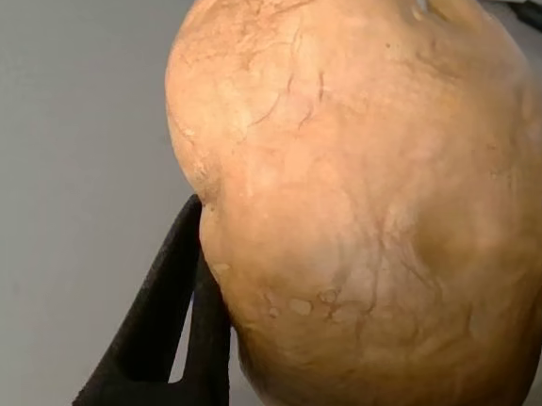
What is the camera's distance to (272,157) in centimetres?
8.0

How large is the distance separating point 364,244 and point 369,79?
0.020 m

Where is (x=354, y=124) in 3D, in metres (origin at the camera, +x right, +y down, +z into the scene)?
(0.011, -0.010, 0.075)

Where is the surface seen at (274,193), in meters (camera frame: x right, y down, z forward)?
(0.001, -0.001, 0.079)

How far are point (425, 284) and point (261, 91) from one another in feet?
0.107

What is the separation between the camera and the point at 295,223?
0.255 feet

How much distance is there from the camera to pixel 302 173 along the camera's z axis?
7.8 cm

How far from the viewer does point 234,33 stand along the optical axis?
85 mm

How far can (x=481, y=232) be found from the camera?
0.074 m

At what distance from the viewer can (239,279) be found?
0.084m

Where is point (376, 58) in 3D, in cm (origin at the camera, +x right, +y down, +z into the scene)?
(1.3, -1.8, 7.4)

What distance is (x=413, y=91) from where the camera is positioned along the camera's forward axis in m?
0.073

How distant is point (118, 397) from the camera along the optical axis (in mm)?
70

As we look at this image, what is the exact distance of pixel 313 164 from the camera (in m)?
0.078
